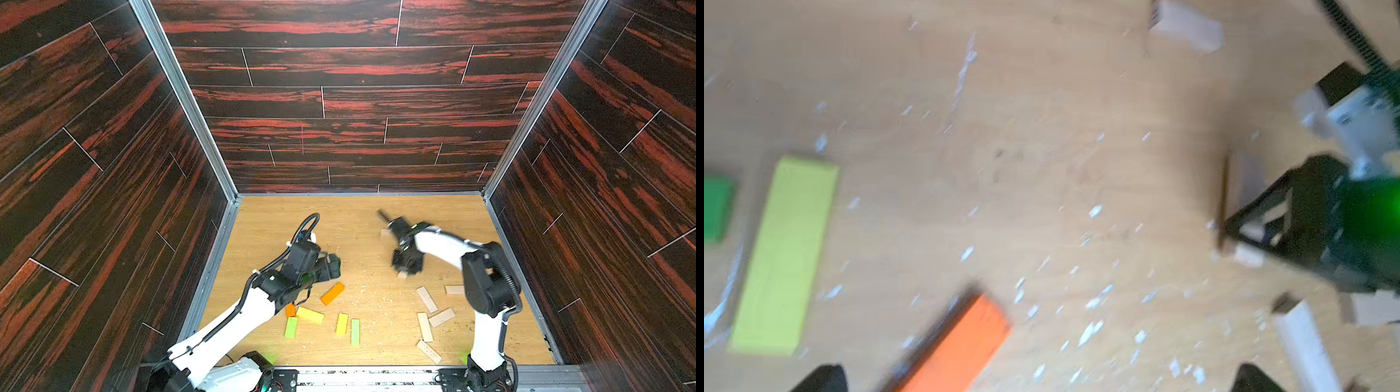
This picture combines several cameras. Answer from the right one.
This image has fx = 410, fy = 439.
Please say whether the orange block located at (937, 386) lies to the right of the robot's hand.
no
How far ahead of your fingertips is the orange block located at (937, 386), counting only the way the gripper faces, in centimetres?
about 9 cm
